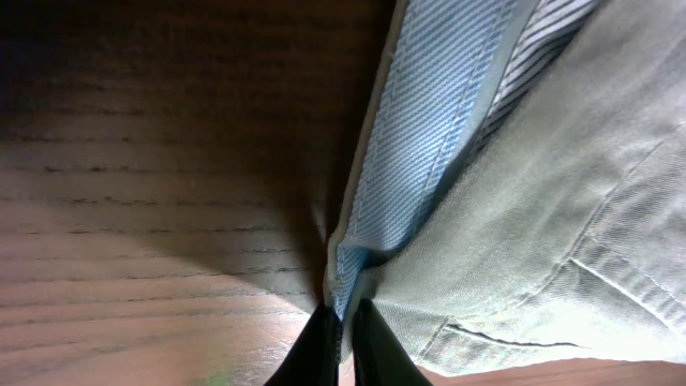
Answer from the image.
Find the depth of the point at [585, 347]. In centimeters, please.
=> 14.9cm
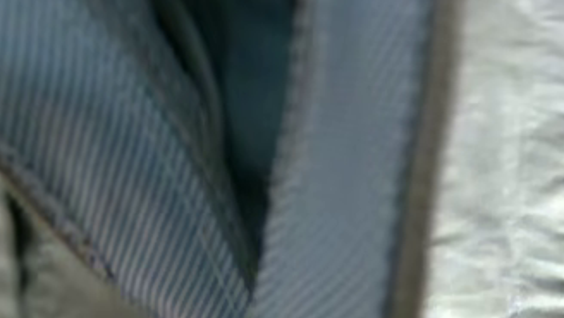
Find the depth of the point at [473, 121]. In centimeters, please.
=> 18.2cm
